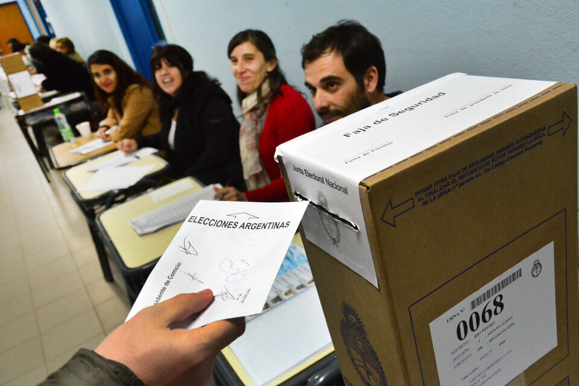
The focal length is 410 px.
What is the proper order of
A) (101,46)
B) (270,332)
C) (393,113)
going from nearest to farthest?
(393,113) → (270,332) → (101,46)

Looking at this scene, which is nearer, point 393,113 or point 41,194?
point 393,113

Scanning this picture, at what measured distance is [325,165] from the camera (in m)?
0.46

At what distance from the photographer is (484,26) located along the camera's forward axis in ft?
3.60

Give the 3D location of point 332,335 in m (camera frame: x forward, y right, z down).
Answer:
(0.68, 0.07, 0.23)

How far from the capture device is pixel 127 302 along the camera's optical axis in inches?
106

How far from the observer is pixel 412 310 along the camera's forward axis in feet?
1.57

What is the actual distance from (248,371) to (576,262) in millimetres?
678

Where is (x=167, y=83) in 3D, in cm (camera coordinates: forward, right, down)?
(263, -78, -70)

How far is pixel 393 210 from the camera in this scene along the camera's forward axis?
429 millimetres

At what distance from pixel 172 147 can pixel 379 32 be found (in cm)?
188

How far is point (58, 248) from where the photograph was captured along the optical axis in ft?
12.0

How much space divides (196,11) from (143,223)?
1845mm

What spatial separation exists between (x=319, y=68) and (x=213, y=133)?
124cm

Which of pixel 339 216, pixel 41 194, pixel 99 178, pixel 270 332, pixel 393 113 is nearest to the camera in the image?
pixel 339 216

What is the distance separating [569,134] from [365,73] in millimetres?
885

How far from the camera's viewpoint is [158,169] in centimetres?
247

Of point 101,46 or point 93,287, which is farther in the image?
point 101,46

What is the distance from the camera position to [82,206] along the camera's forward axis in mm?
2477

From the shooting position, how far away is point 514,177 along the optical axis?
514mm

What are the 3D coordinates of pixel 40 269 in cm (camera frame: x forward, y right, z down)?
(341, -207, 64)

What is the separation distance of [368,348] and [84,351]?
0.40 m

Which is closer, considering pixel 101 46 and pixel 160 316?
pixel 160 316
